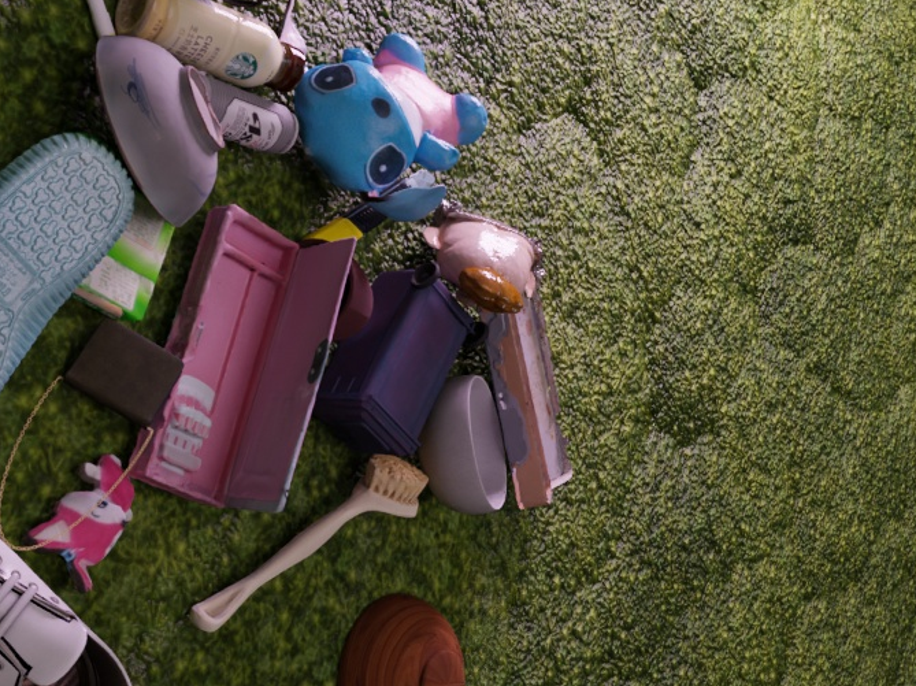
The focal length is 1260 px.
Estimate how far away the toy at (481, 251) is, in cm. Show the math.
Edges: (423, 236), (538, 279)
Real span across the view ≈ 11.8 cm
Span in the image = sqrt((538 - 423)^2 + (279 - 236)^2) = 123 px
Depth = focal length * real span / span in the image = 1260 * 11.8 / 123 = 120.9 cm
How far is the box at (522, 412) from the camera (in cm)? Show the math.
Edges: (512, 314), (546, 504)
Real span across the view ≈ 20.1 cm
Span in the image = sqrt((546 - 512)^2 + (504 - 314)^2) = 193 px
Depth = focal length * real span / span in the image = 1260 * 20.1 / 193 = 131.2 cm
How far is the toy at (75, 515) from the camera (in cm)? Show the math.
Edges: (114, 455), (42, 549)
Real span across the view ≈ 8.8 cm
Span in the image = sqrt((114 - 42)^2 + (549 - 455)^2) = 118 px
Depth = focal length * real span / span in the image = 1260 * 8.8 / 118 = 94.0 cm
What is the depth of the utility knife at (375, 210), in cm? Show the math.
Edges: (311, 241), (431, 171)
Real span across the view ≈ 13.0 cm
Span in the image = sqrt((431 - 311)^2 + (241 - 171)^2) = 139 px
Depth = focal length * real span / span in the image = 1260 * 13.0 / 139 = 117.8 cm
